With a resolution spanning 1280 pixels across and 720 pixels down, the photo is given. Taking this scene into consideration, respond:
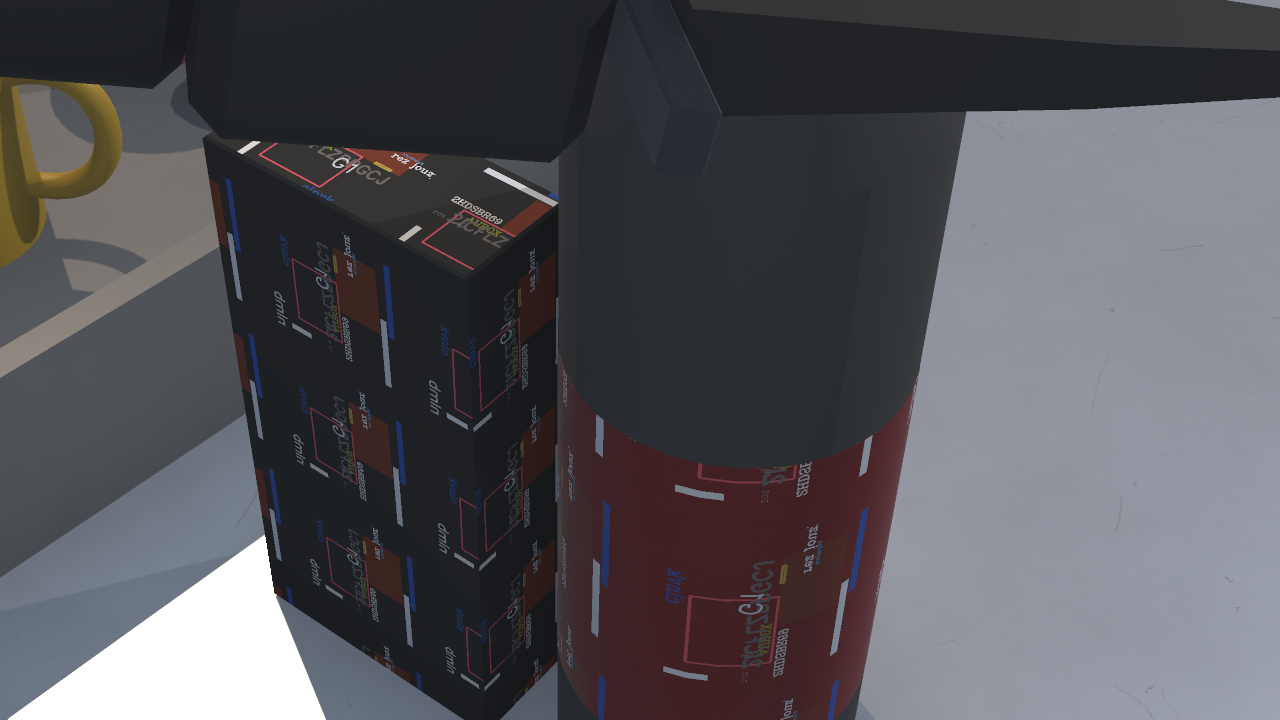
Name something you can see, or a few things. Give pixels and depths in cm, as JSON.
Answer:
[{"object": "mug", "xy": [39, 186], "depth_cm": 69.9}]

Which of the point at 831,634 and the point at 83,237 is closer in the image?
the point at 831,634

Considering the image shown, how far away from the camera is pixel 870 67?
0.755ft

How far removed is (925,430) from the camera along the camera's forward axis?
66.0cm

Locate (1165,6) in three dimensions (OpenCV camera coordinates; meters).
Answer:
(0.070, -0.047, 0.256)

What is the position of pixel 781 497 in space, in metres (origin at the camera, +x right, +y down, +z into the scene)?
(0.033, 0.032, 0.439)

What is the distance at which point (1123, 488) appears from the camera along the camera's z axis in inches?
25.31

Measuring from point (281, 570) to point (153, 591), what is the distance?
4.5cm

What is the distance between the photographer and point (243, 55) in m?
0.213

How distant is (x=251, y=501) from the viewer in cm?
62.6

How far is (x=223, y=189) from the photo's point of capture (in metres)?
0.483

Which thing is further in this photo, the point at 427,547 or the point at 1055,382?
the point at 1055,382

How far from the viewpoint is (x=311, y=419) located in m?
0.521

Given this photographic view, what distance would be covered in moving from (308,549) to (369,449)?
0.227 ft

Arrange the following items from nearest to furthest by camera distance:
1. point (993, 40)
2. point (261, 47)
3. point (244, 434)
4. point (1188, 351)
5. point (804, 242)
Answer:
point (261, 47) → point (993, 40) → point (804, 242) → point (244, 434) → point (1188, 351)

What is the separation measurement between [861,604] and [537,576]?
0.328 ft

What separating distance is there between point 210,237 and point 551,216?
0.616 ft

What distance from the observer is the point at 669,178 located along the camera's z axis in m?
0.381
